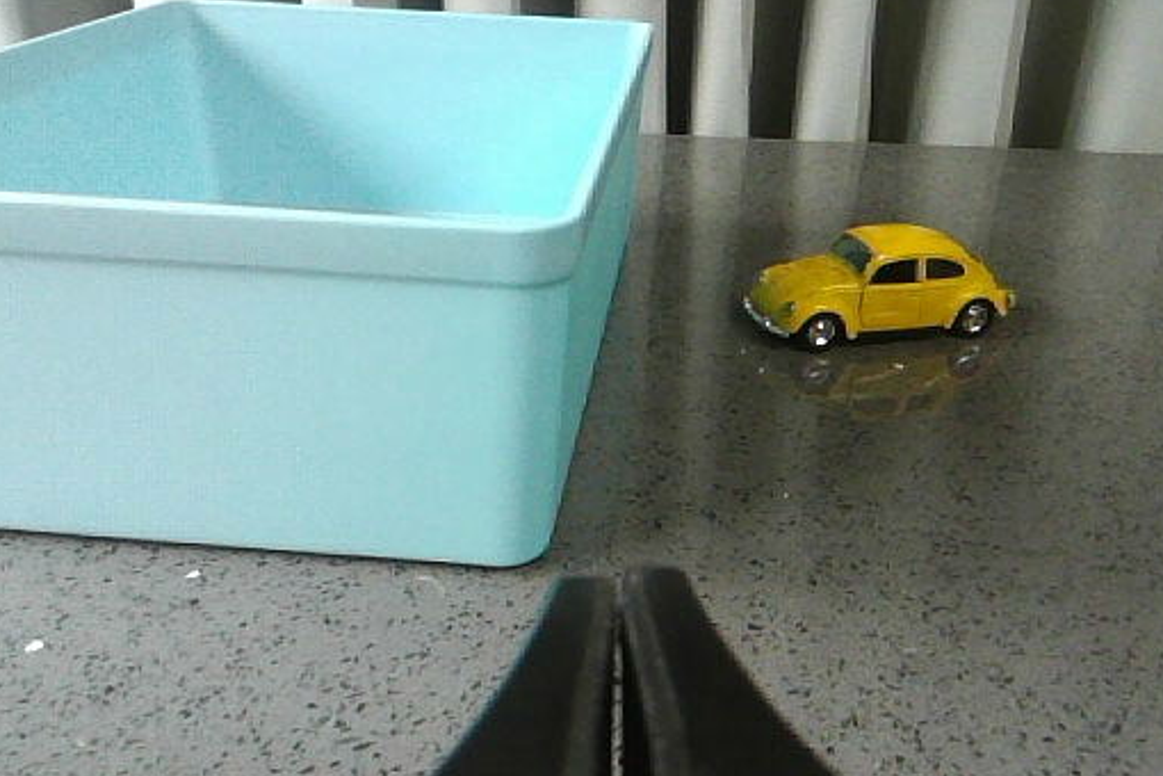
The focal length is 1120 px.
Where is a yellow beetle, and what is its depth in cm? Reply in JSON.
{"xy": [888, 275], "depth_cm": 44.9}
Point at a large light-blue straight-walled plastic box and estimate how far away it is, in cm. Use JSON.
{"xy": [265, 268], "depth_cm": 26.4}
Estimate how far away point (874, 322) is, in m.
0.454
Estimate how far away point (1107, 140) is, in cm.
74.9
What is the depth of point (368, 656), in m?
0.277
